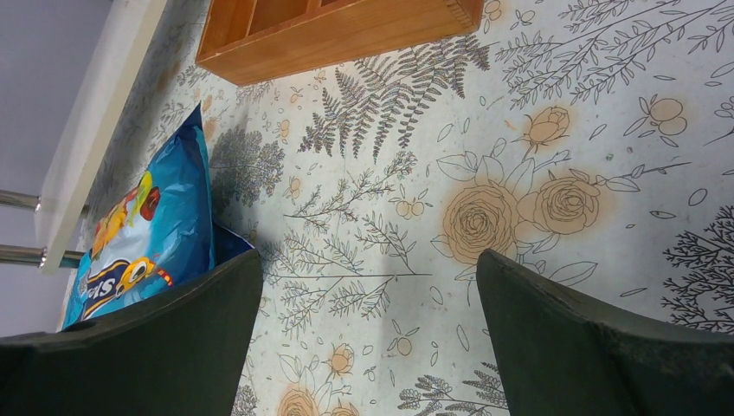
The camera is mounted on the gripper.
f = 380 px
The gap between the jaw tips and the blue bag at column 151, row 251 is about 206 millimetres.
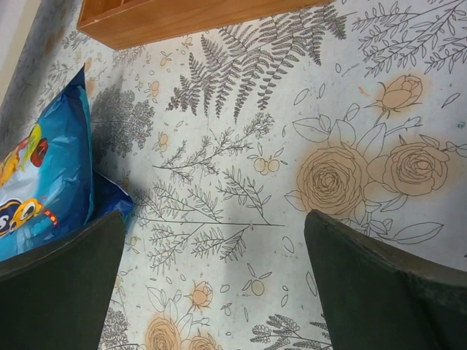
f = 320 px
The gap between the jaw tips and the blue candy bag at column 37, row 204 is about 194 millimetres.
